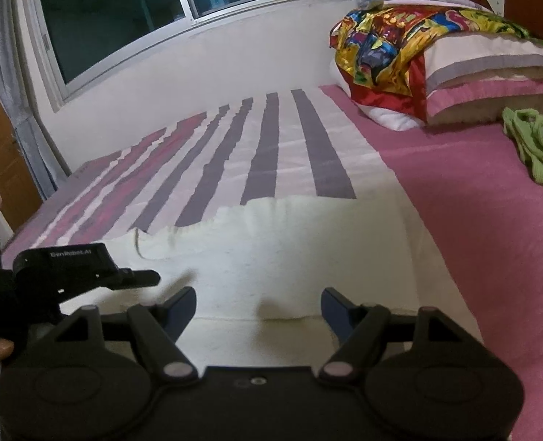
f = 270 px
The distance from the camera to the spot at <197, 326> is 8.7 inches.
The z-distance from the camera to the spot at <402, 367> is 2.1 inches.
Between the spot at <453, 286> and the spot at <400, 257>, the one that comes first in depth is the spot at <453, 286>.
The actual distance between the spot at <402, 367> and the spot at <400, 257> is close to 7.8 inches.
The spot at <151, 172> is at a depth of 25.2 inches.
Depth-wise, the spot at <169, 164> exceeds the spot at <337, 181> by 11.4 inches.
